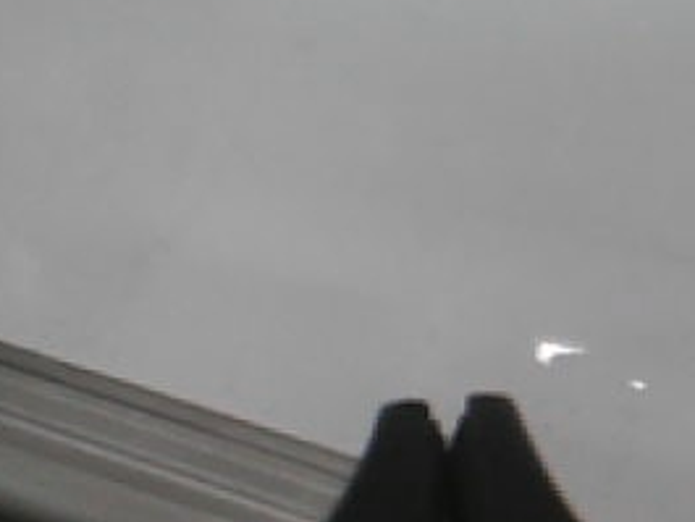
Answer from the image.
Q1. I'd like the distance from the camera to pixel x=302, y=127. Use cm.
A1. about 16.9cm

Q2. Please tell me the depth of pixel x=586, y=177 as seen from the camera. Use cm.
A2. about 15.9cm

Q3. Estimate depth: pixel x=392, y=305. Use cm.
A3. about 16.5cm

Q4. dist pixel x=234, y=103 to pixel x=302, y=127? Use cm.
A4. about 1.0cm

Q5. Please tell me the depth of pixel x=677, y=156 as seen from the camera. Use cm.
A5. about 15.6cm

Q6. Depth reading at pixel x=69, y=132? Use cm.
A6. about 17.9cm

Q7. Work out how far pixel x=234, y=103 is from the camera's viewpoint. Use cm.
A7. about 17.2cm

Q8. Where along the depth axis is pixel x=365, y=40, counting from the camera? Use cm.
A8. about 16.7cm

